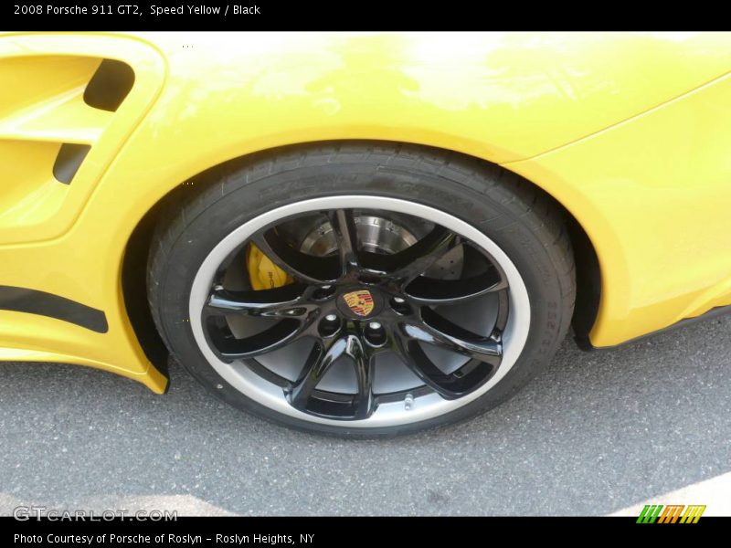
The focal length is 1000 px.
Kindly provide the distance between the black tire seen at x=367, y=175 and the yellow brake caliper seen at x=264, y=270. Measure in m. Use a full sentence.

Measured in 3D, the distance from the black tire seen at x=367, y=175 to the yellow brake caliper seen at x=264, y=270 is 0.37 metres.

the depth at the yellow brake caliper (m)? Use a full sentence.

The z-distance from the camera to the yellow brake caliper is 1.70 metres.

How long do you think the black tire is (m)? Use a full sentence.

In real life, the black tire is about 0.60 metres long.

